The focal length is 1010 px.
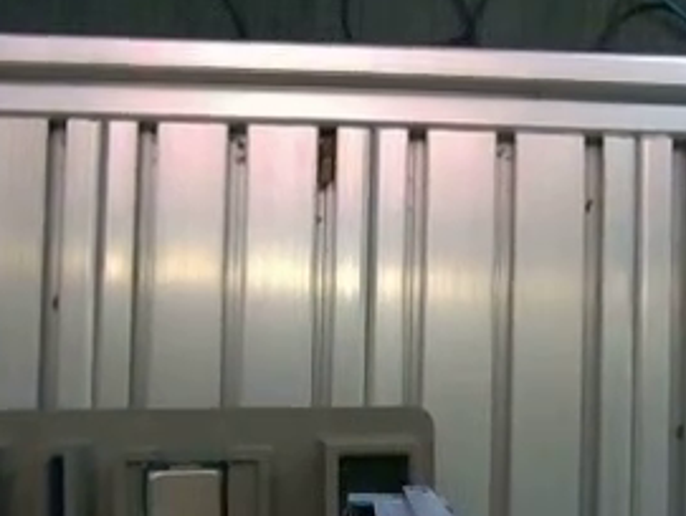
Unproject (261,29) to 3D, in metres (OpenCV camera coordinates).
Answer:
(-0.104, -0.292, 1.339)

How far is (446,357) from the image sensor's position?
44.3 cm

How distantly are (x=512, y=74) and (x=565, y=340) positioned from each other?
0.399ft

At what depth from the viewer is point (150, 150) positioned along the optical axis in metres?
0.461

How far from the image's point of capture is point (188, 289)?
0.447 m

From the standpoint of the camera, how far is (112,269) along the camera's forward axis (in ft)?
1.469

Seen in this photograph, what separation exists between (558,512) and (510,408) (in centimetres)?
5.1

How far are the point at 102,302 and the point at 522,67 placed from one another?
0.704 feet

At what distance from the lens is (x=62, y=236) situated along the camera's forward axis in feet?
1.483

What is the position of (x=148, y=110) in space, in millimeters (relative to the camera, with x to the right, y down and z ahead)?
(-86, -65, 458)

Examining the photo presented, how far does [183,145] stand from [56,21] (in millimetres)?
968

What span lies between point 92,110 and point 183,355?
0.116 metres

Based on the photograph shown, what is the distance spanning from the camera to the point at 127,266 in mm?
448

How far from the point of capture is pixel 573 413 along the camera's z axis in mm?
440

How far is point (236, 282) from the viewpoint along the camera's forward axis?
0.451 metres

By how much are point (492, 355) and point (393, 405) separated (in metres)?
0.050

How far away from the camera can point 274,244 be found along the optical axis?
1.477 ft

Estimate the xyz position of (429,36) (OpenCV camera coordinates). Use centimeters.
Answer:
(11.2, -28.4, 133.9)
